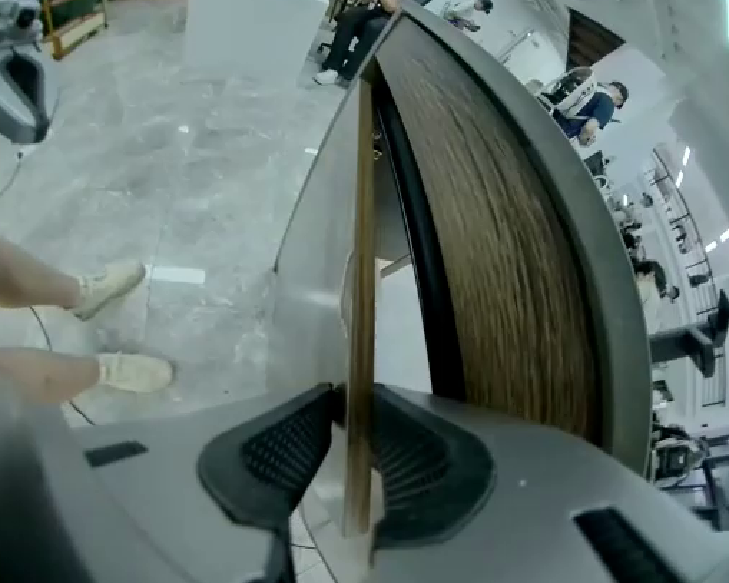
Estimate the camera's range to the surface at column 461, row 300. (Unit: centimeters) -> 8.9cm.
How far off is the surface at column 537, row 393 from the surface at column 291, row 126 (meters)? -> 1.353m.
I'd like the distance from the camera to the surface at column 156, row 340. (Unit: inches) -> 19.8in.
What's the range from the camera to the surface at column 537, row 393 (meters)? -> 0.057m.
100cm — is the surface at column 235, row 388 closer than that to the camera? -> Yes.
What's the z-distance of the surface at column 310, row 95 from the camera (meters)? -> 1.084m.
